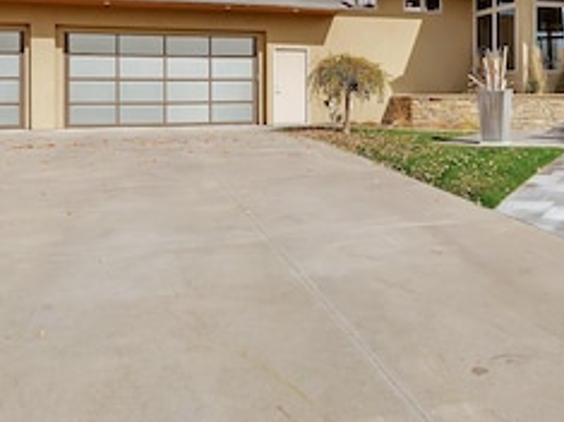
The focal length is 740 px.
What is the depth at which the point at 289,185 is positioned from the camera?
30.0 feet

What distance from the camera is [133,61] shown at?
1932 centimetres

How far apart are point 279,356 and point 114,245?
2.83 meters

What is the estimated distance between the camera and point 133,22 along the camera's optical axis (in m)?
19.0

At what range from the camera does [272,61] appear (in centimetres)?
1976

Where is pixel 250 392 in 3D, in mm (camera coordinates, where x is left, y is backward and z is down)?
(116, -3640, 804)

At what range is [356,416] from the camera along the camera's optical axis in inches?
132

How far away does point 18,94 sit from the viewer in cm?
1897

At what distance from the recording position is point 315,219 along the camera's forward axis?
23.7 feet

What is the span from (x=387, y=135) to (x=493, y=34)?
18.7 ft

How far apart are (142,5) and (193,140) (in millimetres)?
5180

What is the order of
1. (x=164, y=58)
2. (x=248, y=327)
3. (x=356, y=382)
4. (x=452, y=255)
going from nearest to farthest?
(x=356, y=382) < (x=248, y=327) < (x=452, y=255) < (x=164, y=58)

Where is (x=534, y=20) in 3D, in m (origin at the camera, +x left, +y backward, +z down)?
(-6.06, -16.86, -4.57)

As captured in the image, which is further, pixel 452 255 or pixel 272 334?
pixel 452 255

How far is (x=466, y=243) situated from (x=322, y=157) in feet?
19.0

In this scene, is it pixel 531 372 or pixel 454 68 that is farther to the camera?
pixel 454 68

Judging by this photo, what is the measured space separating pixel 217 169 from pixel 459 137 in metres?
5.68

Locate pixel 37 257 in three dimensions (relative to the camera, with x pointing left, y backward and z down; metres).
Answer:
(1.81, -6.18, 0.31)

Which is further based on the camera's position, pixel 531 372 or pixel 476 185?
pixel 476 185

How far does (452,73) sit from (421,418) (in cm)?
1795

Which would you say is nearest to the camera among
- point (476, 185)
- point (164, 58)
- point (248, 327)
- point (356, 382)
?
point (356, 382)

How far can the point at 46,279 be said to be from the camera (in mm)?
5599

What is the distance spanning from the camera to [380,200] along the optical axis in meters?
8.03
